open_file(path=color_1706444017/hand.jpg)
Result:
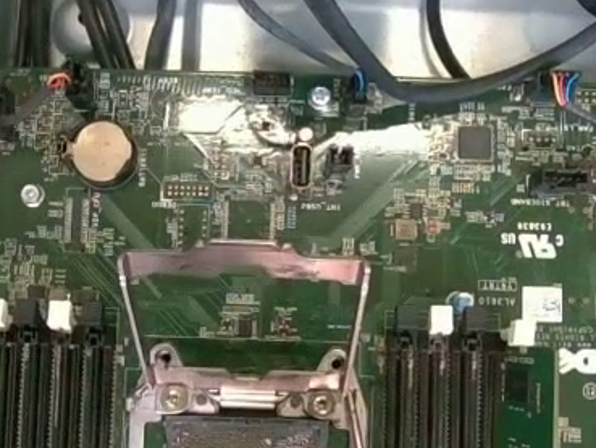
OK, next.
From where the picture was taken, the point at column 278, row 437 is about 19.5 cm away.
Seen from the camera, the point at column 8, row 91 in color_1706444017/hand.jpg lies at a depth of 21.3 cm.
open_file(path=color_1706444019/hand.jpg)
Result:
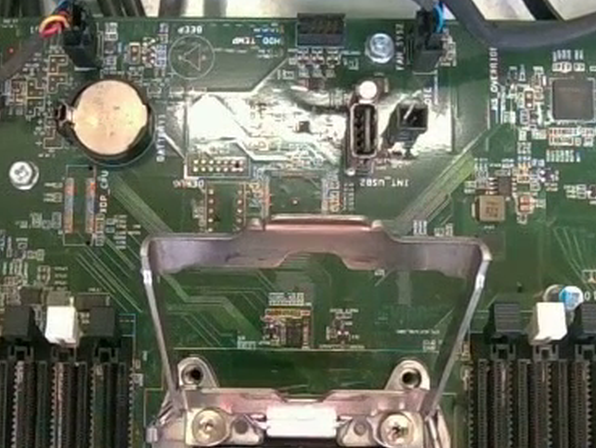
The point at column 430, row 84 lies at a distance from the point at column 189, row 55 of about 6.5 cm.
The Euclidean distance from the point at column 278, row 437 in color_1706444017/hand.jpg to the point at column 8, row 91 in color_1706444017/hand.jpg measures 14.3 cm.
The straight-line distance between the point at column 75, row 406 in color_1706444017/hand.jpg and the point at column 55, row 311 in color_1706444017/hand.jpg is 3.3 cm.
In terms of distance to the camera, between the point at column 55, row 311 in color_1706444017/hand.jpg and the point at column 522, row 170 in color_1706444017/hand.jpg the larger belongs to the point at column 522, row 170 in color_1706444017/hand.jpg.
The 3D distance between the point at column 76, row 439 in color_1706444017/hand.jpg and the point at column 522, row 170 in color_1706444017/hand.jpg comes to 16.9 cm.
